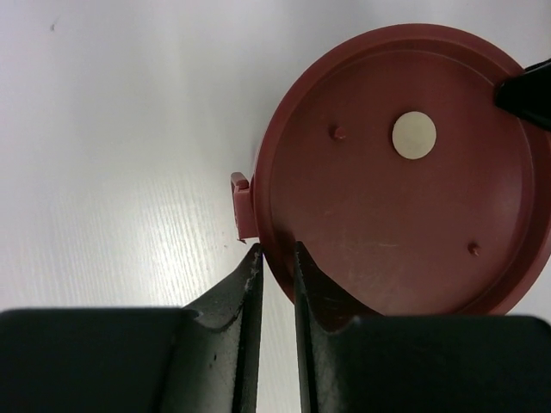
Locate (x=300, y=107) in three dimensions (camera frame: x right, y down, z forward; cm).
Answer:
(0.9, -4.3, 14.7)

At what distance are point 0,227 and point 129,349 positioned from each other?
0.334 meters

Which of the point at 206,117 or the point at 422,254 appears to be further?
the point at 206,117

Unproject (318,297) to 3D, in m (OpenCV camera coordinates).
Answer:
(0.010, 0.023, 0.086)

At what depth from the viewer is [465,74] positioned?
153 millimetres

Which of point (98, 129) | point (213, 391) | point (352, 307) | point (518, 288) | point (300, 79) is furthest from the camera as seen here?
point (98, 129)

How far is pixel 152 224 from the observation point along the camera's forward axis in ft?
0.973

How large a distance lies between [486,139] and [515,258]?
0.200 ft

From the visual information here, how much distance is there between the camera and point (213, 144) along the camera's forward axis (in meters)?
0.296

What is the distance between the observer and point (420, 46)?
0.147 meters

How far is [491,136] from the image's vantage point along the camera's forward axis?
159mm

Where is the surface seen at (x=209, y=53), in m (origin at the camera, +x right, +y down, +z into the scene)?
(-0.061, -0.133, 0.289)

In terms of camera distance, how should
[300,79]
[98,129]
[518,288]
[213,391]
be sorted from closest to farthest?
[213,391] < [300,79] < [518,288] < [98,129]

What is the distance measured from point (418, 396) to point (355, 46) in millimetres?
141

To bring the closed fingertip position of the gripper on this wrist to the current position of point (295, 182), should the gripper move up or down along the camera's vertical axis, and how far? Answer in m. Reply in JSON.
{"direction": "up", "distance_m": 0.030}

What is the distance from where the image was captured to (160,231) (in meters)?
0.298

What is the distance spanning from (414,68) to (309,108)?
51 mm

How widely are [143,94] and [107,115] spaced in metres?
0.035

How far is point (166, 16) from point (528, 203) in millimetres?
295

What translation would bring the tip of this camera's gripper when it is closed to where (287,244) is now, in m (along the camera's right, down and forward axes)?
(0.005, -0.002, 0.004)

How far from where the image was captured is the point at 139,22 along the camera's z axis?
28.0 centimetres

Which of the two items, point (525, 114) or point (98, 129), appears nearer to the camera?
point (525, 114)

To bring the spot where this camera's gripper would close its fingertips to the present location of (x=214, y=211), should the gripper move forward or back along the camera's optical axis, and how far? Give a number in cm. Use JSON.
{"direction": "forward", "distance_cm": 15.3}

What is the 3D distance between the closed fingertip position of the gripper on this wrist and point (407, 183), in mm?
69

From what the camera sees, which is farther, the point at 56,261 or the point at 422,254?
the point at 56,261

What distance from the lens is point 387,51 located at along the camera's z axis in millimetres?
147

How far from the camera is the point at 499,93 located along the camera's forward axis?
153 millimetres
